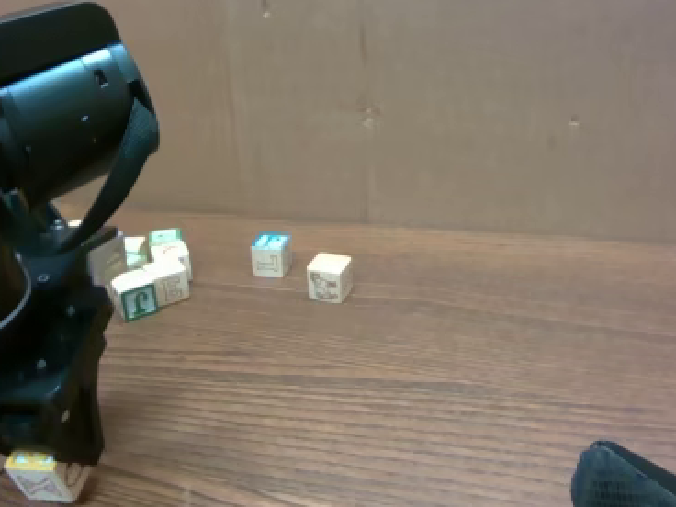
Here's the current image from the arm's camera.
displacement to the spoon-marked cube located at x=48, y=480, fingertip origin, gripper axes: The spoon-marked cube located at x=48, y=480 is 125 millimeters left, 162 millimeters down and 155 millimeters forward.
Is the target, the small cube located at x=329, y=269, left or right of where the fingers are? I'd say right.
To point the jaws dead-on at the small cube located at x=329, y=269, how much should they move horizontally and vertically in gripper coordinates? The sideways and vertical offset from the gripper's axis to the small cube located at x=329, y=269 is 30 millimeters right and 146 millimeters down.
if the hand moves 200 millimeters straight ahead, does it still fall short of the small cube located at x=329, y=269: yes
